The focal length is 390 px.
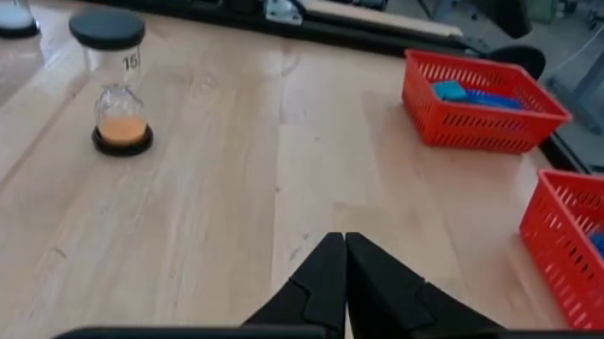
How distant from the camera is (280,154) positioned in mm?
350

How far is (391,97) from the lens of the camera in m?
0.47

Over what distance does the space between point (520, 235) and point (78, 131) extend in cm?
37.8

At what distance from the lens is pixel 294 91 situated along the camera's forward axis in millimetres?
438

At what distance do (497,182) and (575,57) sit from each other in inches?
135.87

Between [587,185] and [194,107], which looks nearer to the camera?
[587,185]

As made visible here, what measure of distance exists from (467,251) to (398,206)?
0.208 feet

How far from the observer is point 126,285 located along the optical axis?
23.0cm

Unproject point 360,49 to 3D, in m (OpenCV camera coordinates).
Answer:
(0.083, -0.169, 0.556)

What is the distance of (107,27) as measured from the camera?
262mm

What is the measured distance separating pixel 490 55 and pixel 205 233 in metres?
0.49

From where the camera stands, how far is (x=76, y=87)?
372 mm

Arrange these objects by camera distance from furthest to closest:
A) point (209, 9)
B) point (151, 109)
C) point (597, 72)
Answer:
point (597, 72), point (209, 9), point (151, 109)

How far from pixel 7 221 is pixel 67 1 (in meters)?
0.38

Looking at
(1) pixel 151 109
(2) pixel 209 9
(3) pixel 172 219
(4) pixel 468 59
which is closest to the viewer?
(3) pixel 172 219

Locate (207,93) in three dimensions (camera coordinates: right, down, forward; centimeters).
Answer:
(-9.7, -7.8, 40.5)

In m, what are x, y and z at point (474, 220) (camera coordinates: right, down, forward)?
(0.146, 0.043, 0.328)

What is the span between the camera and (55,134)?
12.54 inches

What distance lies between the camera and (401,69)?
0.53 m

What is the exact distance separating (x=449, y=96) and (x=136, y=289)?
13.90 inches

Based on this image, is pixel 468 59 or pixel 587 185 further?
pixel 468 59

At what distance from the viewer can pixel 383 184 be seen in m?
0.34

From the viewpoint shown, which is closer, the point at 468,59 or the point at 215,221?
the point at 215,221
